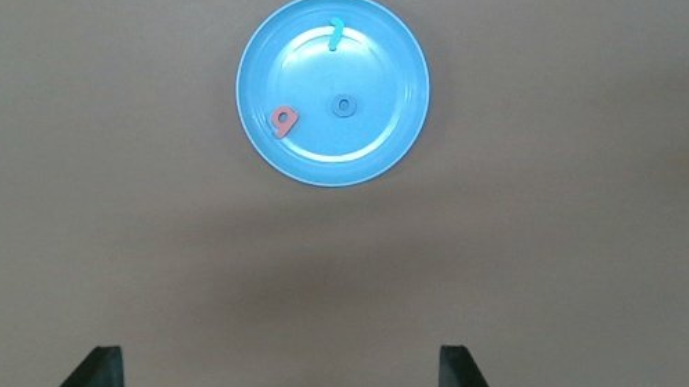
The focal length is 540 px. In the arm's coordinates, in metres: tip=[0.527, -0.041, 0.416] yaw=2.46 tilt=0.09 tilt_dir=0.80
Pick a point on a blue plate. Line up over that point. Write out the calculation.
Blue plate: at (332, 80)
Spot straight below the gripper: (310, 146)
Offset right in the image ≈ 0.025 m
Offset up in the image ≈ 0.069 m
Image right, in the arm's axes = (cos(yaw), sin(yaw)) = (cos(2.46), sin(2.46)) = (-0.777, 0.630)
Image up, in the arm's axes = (-sin(yaw), cos(yaw)) = (-0.630, -0.777)
Move = offset right × image right + offset up × image up = 0.025 × (-0.777, 0.630) + 0.069 × (-0.630, -0.777) = (-0.063, -0.038) m
New position = tip + move = (0.527, -0.041) + (-0.063, -0.038) = (0.464, -0.079) m
Distance to move = √((-0.063)² + (-0.038)²) = 0.074 m
Lined up before the move (within 0.02 m)? 0.074 ≥ 0.02, so no
